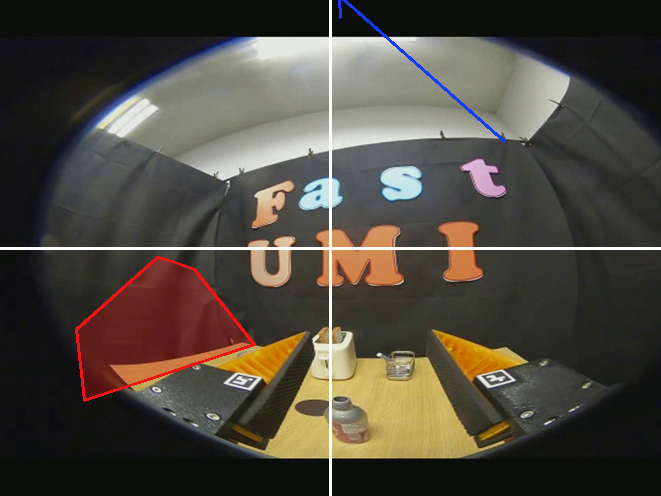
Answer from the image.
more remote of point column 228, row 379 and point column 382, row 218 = point column 382, row 218
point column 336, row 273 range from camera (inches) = 37.9
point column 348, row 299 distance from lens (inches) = 36.5
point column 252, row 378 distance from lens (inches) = 3.1
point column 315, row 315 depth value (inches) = 38.3
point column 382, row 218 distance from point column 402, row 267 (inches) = 9.8
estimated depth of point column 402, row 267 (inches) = 34.0
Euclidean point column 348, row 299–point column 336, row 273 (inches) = 5.3
